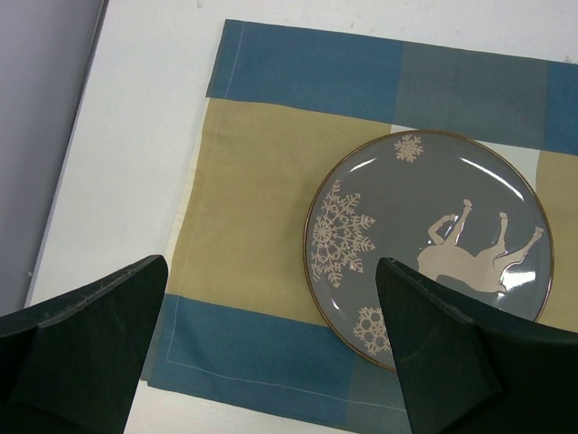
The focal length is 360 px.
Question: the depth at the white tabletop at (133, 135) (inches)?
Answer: About 14.0in

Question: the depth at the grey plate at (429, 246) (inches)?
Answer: About 12.5in

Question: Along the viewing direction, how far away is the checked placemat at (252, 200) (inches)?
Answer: About 13.2in

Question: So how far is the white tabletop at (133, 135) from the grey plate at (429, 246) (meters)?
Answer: About 0.305m

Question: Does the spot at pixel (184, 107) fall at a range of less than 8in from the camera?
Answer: No

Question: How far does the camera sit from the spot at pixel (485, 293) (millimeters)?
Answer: About 307mm

